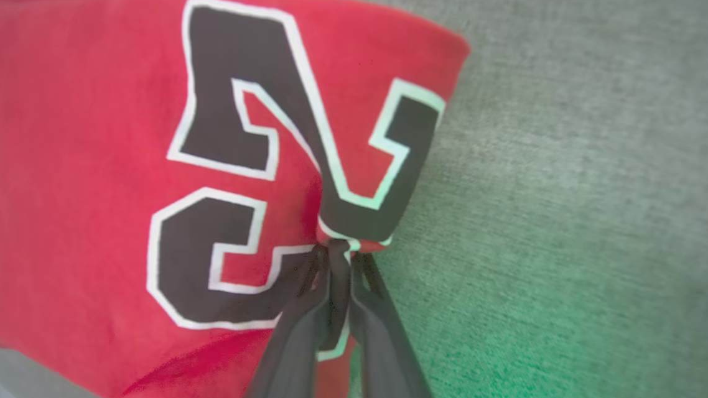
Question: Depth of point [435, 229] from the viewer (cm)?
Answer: about 9 centimetres

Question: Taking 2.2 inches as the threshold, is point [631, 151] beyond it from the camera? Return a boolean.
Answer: true

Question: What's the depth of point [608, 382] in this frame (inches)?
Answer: about 3 inches

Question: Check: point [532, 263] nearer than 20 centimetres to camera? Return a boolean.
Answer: true

